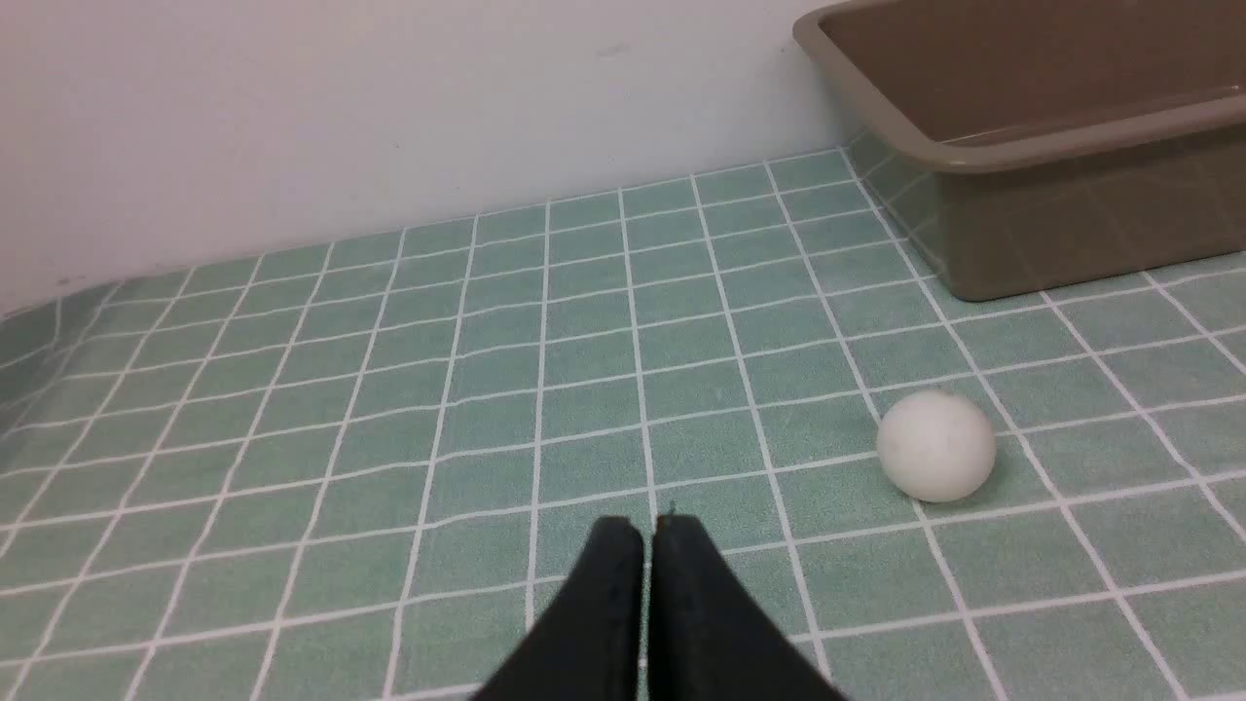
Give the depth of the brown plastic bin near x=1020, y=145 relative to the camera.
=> 13.5 inches.
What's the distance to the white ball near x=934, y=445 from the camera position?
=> 12.0 inches.
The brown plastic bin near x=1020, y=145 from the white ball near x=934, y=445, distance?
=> 5.0 inches.
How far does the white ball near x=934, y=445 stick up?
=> 1.2 inches.
